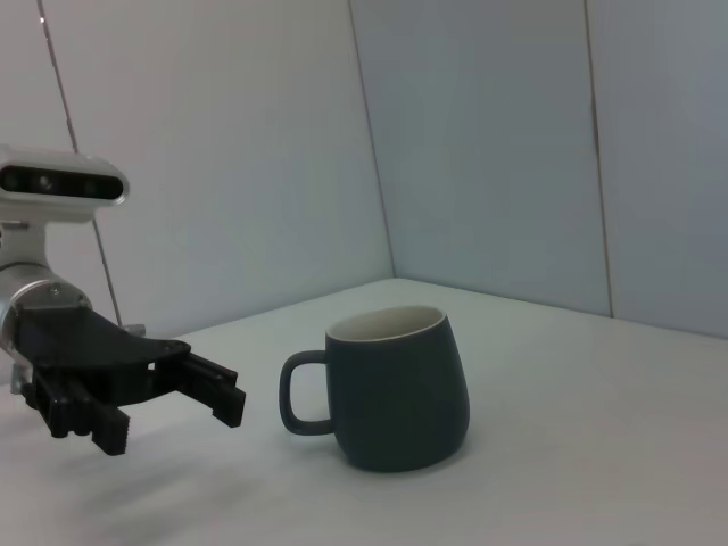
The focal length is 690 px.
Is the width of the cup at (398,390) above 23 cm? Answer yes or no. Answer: No
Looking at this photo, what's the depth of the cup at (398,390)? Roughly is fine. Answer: That's 43 cm.
